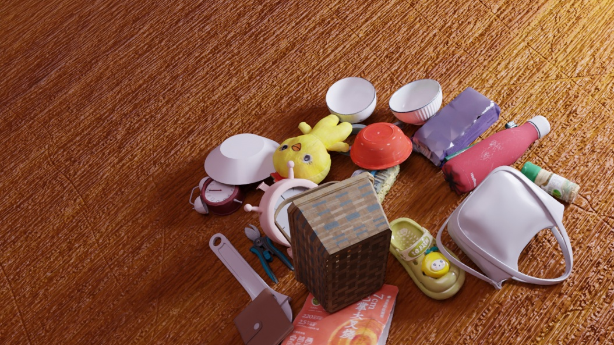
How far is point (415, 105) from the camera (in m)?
1.13
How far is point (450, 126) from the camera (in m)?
1.10
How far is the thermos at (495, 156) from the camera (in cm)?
106.9
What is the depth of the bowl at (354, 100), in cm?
120.8
